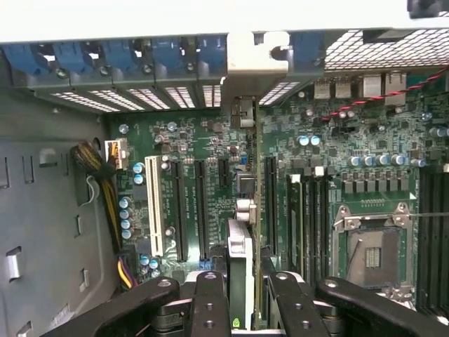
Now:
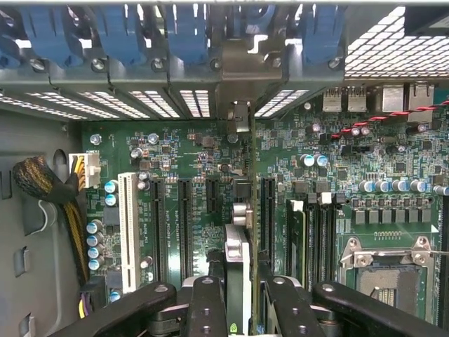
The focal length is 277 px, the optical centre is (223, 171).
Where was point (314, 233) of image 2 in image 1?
[310, 202]
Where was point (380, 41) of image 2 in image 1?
[353, 43]
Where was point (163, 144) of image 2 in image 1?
[180, 131]
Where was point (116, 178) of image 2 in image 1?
[142, 161]
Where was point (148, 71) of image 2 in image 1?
[182, 72]
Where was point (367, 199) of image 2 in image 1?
[354, 172]
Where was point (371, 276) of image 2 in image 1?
[359, 237]
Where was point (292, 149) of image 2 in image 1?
[289, 132]
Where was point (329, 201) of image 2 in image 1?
[322, 174]
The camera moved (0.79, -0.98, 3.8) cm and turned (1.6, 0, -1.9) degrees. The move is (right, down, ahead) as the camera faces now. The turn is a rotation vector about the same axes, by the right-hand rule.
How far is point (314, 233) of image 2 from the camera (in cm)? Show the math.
In image 1: (310, 202)
Lens distortion: small
Corrected for the turn = (310, 202) rotated by (-1.6, 0, 1.9) degrees = (309, 213)
Shift in y = 213 - 233 = -20 px
Pixels from centre = 213 - 171 = 42 px
Depth = (focal length * move down - pixels from centre * move ahead) / shift = (277 * (-0.98) - 42 * 3.8) / (-20) = (-271.46 - 159.6) / (-20) = -431.06 / (-20) = 21.6 cm
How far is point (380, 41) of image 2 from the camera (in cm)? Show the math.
In image 1: (353, 43)
Lens distortion: small
Corrected for the turn = (353, 43) rotated by (-1.6, 0, 1.9) degrees = (355, 57)
Shift in x = 355 - 380 = -25 px
Pixels from centre = 355 - 223 = 132 px
Depth = (focal length * move right - pixels from centre * move ahead) / shift = (277 * 0.79 - 132 * 3.8) / (-25) = (218.83 - 501.6) / (-25) = -282.77 / (-25) = 11.3 cm
